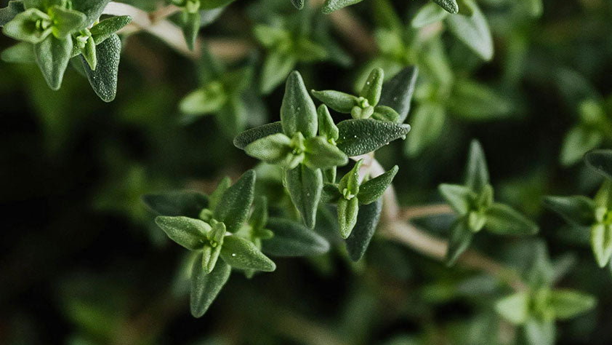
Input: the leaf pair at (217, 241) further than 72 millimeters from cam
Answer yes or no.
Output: Yes.
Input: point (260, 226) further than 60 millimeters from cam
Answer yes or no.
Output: Yes.
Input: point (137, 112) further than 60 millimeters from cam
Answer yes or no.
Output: Yes.
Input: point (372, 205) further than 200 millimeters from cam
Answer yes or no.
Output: No.
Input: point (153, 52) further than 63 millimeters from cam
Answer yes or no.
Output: Yes.
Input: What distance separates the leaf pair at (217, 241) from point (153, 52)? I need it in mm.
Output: 47
